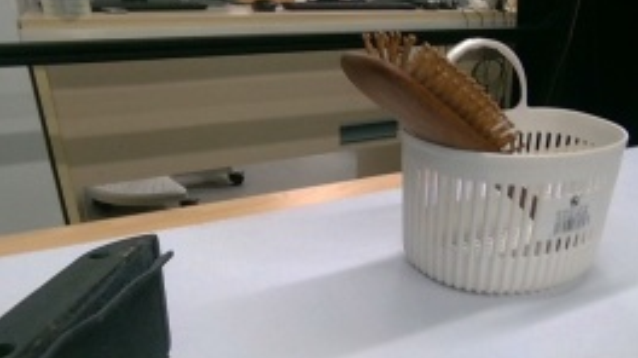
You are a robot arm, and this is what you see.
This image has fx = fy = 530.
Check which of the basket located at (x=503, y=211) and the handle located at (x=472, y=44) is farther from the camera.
The handle is the more distant one.
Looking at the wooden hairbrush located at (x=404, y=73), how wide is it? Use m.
I'd put it at 0.045 m.
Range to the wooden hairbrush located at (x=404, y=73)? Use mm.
Roughly 295 mm from the viewpoint.
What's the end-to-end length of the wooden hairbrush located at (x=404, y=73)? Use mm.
About 105 mm.
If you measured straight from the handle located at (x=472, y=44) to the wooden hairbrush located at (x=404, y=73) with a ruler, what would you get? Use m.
Estimated: 0.114 m.
